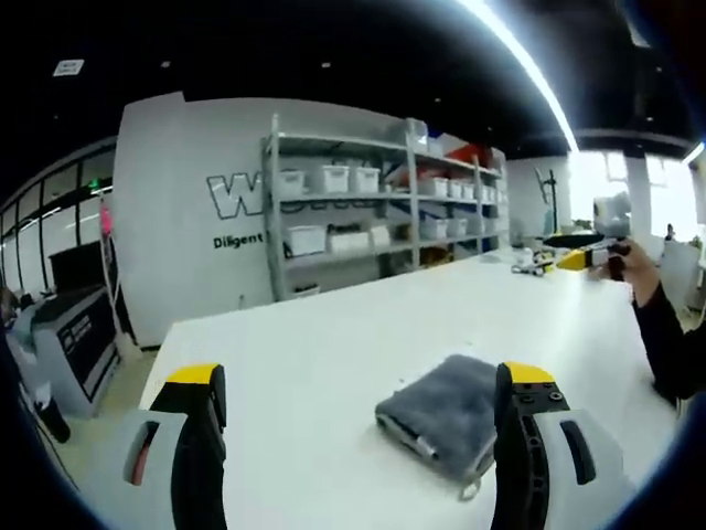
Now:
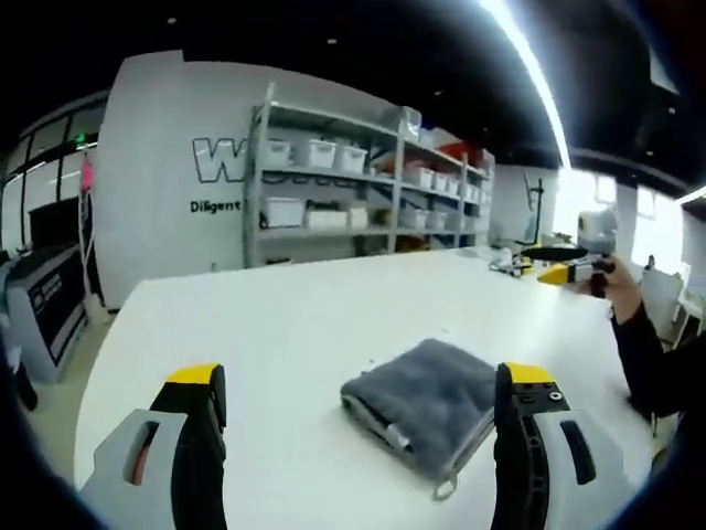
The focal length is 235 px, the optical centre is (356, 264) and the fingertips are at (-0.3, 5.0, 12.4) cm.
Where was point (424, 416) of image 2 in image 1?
[447, 427]
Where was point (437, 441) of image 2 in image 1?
[460, 448]
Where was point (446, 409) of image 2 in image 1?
[468, 419]
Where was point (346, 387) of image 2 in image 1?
[379, 407]
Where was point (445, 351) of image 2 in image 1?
[468, 365]
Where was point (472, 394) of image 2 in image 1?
[491, 403]
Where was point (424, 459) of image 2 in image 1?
[448, 465]
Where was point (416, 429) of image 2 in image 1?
[441, 439]
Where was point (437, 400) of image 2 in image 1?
[460, 412]
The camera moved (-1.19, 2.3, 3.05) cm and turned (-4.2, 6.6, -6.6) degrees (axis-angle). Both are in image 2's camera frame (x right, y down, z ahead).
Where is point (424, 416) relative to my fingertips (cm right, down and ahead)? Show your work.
In image 1: (447, 427)
Lens distortion: too large to triangulate
Depth ≈ 20.2 cm
Right of the camera ≈ 7.1 cm
Down from the camera ≈ 16.1 cm
From the fingertips = (right, down, depth) − fingertips = (7.1, 16.1, 20.2) − (-0.3, 5.0, 12.4) = (7.4, 11.1, 7.8) cm
If I closed now, would that point be between the fingertips? no
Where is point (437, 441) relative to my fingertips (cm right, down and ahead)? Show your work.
In image 1: (460, 448)
Lens distortion: too large to triangulate
Depth ≈ 17.4 cm
Right of the camera ≈ 8.0 cm
Down from the camera ≈ 17.6 cm
From the fingertips = (right, down, depth) − fingertips = (8.0, 17.6, 17.4) − (-0.3, 5.0, 12.4) = (8.3, 12.6, 5.0) cm
If I closed now, would that point be between the fingertips? no
